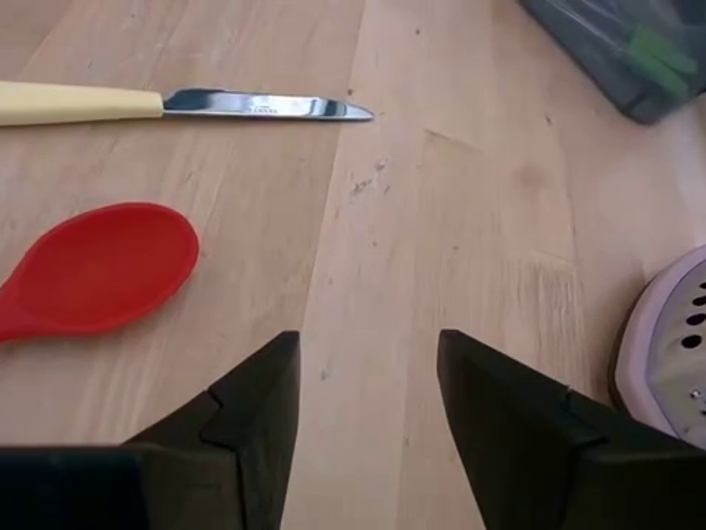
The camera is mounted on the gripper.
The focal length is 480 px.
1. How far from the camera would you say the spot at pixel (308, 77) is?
~0.251 meters
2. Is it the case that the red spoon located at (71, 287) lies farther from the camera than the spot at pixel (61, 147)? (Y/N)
N
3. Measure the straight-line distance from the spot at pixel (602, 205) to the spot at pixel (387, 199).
~0.146 meters
